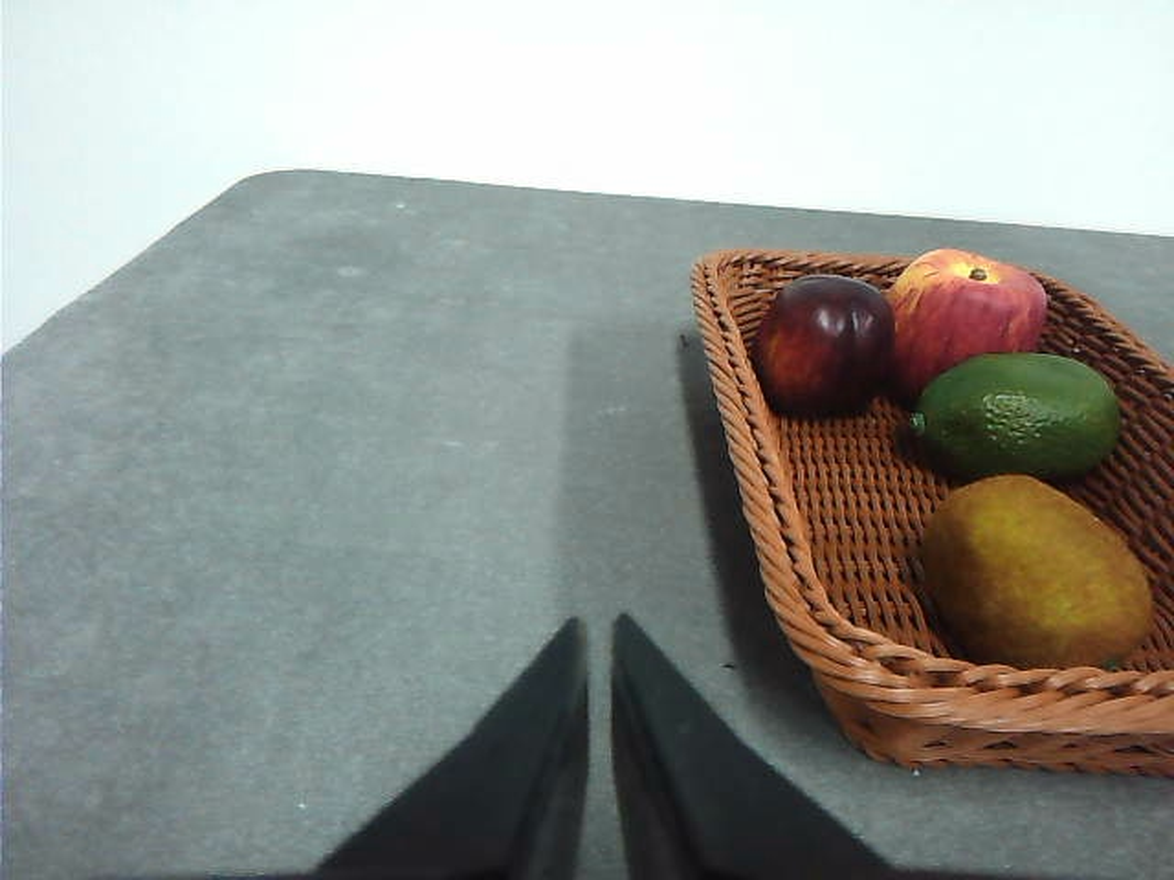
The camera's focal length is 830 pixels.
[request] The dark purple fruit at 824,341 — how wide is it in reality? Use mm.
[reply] 60 millimeters.
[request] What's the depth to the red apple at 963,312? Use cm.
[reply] 36.6 centimeters.
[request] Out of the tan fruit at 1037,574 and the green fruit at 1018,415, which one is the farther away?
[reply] The green fruit.
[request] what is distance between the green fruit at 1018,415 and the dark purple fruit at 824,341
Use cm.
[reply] 8.2 centimeters.
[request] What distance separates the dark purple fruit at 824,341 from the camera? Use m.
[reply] 0.365 meters.
